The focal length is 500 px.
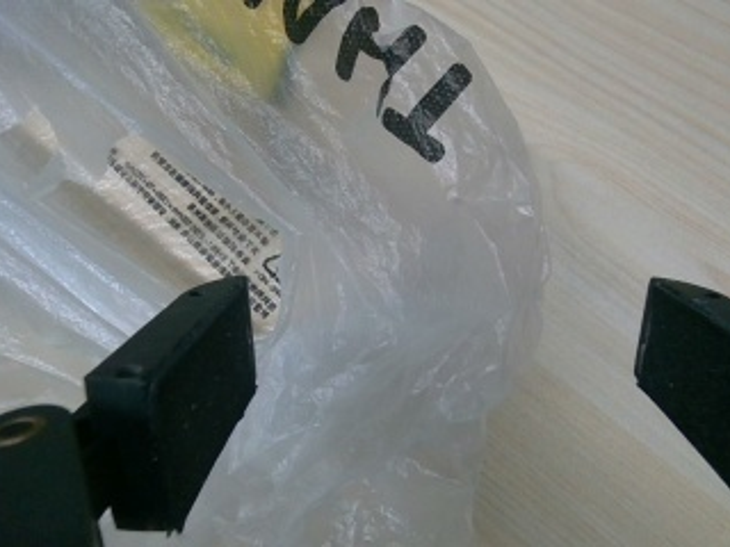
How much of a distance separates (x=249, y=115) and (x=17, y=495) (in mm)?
178

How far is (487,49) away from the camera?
21.7 cm

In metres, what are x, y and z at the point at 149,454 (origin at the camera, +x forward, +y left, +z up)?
(0.068, 0.029, -0.024)

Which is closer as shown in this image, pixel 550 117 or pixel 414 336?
pixel 414 336

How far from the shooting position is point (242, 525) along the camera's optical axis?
172 mm

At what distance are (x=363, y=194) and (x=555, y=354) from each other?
95mm

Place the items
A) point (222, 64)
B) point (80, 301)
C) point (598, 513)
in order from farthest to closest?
point (222, 64) > point (80, 301) > point (598, 513)

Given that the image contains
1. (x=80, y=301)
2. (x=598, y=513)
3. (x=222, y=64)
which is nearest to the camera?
(x=598, y=513)

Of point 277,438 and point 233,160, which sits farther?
point 233,160

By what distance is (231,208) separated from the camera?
20.1 cm

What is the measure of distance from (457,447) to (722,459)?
0.108 metres

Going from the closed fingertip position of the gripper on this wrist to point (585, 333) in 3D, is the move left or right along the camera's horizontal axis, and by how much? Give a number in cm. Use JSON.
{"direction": "right", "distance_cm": 6.5}

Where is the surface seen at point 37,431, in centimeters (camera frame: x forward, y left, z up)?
(6.4, 4.0, -2.0)

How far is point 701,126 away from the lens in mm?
195

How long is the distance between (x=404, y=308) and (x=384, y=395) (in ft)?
0.105

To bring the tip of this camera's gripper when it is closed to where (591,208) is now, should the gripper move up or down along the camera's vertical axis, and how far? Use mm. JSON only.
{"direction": "up", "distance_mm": 35}

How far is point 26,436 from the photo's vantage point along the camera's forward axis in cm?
6.4

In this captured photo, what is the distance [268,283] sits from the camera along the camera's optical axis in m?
0.193

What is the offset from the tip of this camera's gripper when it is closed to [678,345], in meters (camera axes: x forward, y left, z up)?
(-0.029, -0.037, -0.004)

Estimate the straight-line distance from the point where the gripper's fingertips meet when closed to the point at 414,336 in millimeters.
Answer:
69

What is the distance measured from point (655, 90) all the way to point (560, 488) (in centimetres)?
16.8

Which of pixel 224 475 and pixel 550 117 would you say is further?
pixel 550 117

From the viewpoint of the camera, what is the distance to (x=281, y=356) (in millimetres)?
184

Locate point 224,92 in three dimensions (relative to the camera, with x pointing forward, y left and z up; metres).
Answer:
(0.211, 0.058, 0.076)

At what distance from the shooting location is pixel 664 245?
0.185 meters

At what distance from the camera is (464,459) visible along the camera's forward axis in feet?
0.569

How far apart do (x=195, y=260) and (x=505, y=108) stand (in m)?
0.141
